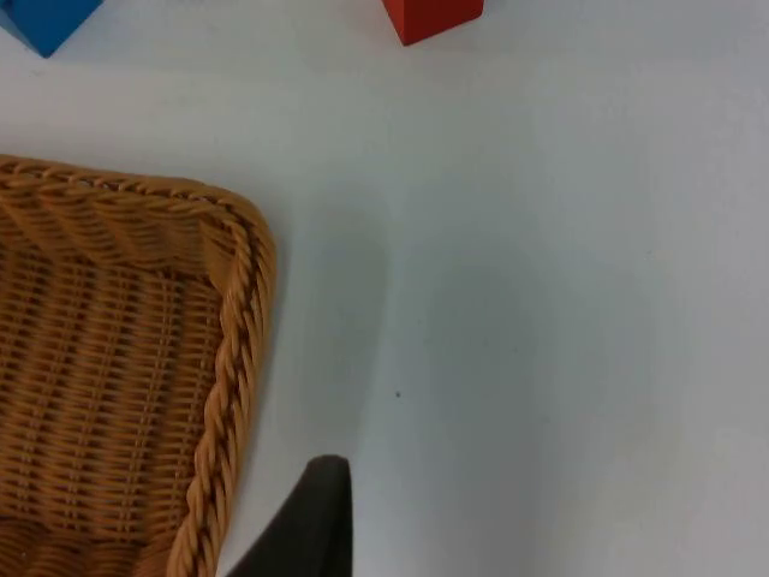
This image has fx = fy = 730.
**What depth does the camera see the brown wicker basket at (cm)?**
36.4 cm

